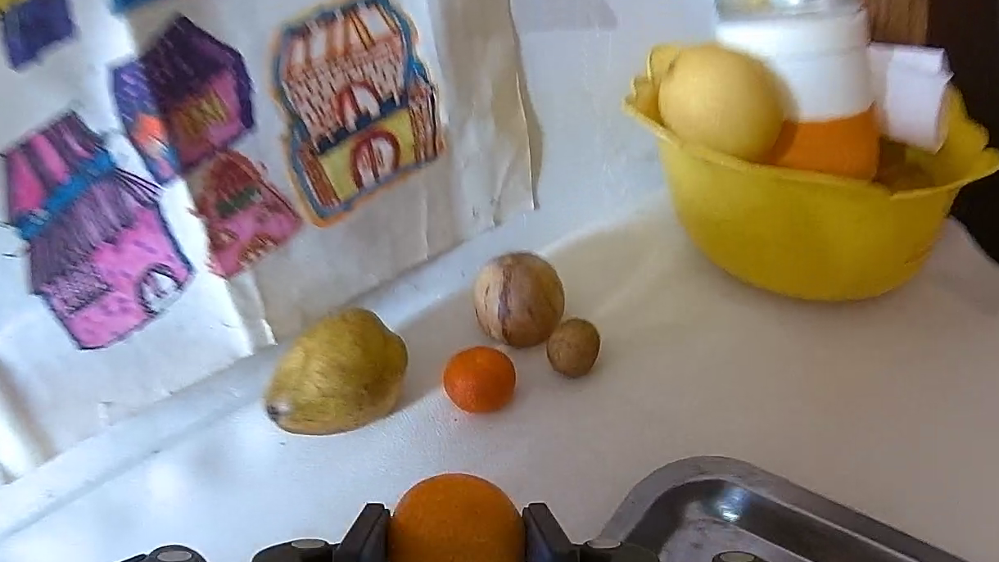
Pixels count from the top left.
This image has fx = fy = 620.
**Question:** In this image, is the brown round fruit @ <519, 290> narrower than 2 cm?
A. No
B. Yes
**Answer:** A

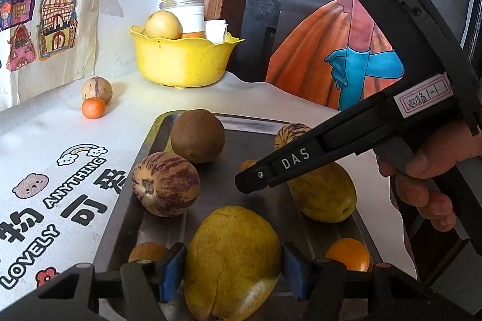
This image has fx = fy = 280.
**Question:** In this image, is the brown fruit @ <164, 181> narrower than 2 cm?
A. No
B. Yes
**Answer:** A

